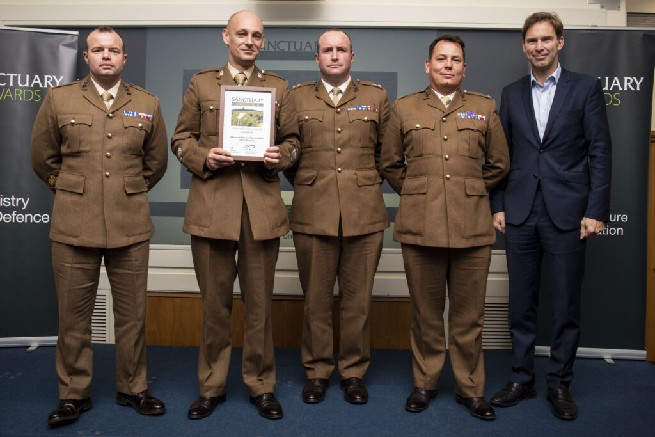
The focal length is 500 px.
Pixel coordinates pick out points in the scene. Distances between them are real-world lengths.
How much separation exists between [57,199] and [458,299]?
1987mm

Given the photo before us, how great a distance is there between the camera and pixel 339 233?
262cm

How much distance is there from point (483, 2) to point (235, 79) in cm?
215

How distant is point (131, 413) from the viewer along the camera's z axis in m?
2.45

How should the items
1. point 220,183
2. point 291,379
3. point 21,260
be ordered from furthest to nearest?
1. point 21,260
2. point 291,379
3. point 220,183

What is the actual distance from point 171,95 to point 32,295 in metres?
1.69

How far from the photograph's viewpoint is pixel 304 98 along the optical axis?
2.66m

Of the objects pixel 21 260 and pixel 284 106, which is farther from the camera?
pixel 21 260

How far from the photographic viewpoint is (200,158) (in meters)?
2.29

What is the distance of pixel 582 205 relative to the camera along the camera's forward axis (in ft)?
8.29

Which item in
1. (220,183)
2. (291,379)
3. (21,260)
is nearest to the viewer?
(220,183)

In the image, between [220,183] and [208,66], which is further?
[208,66]

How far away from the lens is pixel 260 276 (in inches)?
97.1

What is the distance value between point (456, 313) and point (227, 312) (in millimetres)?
1153

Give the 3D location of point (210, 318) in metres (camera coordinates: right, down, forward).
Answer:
(-0.57, 0.48, 2.44)

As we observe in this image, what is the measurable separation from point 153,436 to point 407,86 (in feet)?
8.98

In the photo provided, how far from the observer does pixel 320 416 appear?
2.44 meters

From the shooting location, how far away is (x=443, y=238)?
2.42 m

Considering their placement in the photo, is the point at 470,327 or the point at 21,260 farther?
the point at 21,260

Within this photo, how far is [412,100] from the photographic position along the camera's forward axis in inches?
102

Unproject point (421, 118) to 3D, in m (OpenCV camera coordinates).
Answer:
(0.47, -0.50, 2.51)

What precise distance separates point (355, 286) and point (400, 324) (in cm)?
104

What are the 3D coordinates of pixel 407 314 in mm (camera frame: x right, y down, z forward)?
(566, 682, 3580)
